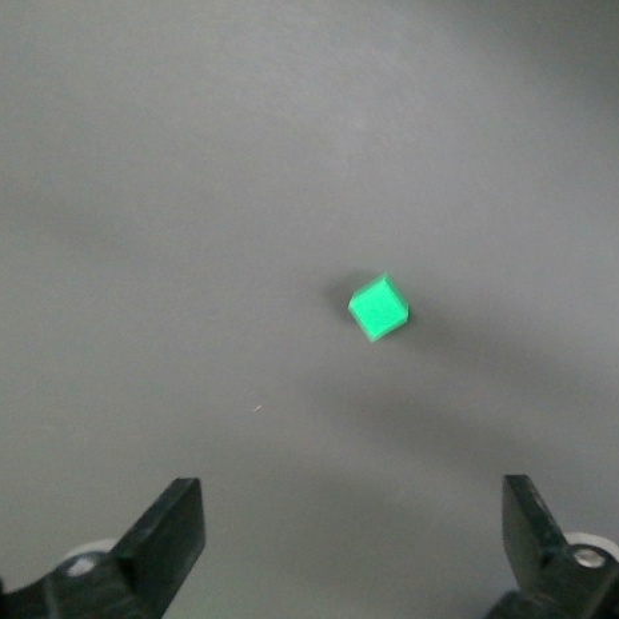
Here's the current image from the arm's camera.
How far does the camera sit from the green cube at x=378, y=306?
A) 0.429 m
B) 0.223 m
A)
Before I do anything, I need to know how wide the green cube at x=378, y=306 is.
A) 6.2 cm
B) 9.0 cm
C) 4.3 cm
C)
